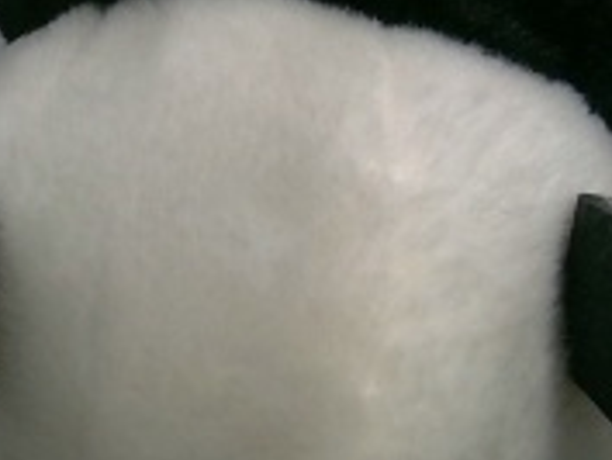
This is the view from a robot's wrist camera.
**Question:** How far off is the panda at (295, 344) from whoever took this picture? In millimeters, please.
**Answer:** 82 mm from the camera.

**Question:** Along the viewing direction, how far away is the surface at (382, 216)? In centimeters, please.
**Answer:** That's 8.2 cm.

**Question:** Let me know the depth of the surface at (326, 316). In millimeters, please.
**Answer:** Roughly 82 mm from the viewpoint.

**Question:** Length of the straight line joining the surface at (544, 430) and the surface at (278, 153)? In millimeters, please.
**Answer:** Around 43 mm.

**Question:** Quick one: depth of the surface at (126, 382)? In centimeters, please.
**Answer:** Around 8.5 cm.

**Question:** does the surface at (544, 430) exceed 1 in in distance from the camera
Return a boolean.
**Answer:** True

